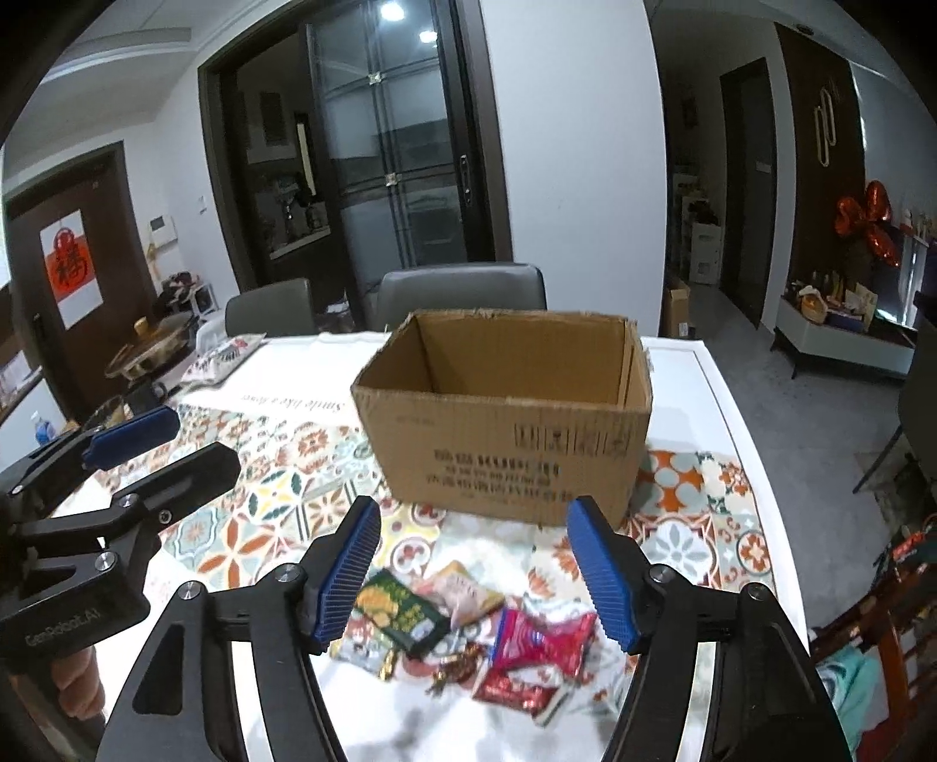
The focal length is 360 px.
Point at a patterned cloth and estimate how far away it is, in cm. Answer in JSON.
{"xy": [694, 517], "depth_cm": 30.0}
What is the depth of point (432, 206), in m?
1.353
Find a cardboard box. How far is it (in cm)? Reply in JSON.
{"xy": [492, 414], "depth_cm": 24.9}
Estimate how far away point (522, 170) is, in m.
1.093
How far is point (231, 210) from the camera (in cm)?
145.9
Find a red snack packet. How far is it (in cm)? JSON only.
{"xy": [528, 641], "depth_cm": 21.9}
